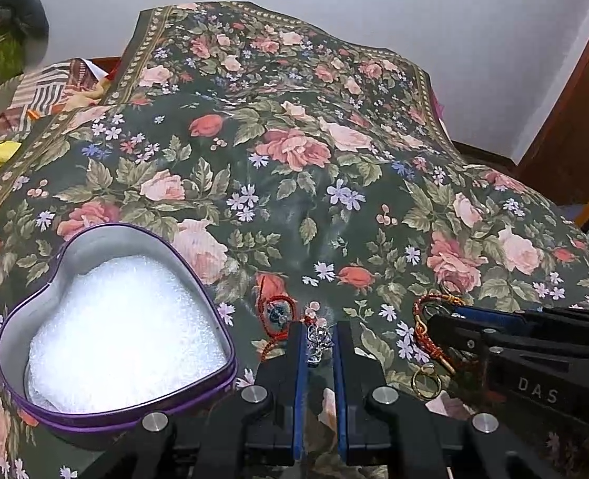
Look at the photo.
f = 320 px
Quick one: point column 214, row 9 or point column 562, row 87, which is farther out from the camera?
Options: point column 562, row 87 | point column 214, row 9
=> point column 562, row 87
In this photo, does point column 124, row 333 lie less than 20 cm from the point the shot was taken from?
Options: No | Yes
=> Yes
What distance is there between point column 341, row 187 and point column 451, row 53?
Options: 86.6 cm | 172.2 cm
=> 172.2 cm
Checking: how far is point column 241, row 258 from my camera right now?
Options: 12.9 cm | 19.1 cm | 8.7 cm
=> 19.1 cm
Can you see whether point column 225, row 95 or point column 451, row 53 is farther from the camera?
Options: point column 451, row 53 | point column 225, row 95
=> point column 451, row 53
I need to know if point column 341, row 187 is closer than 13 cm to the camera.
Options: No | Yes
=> No
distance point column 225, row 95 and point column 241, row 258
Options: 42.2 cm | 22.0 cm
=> 42.2 cm
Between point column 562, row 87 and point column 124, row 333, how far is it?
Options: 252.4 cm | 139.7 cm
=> 252.4 cm
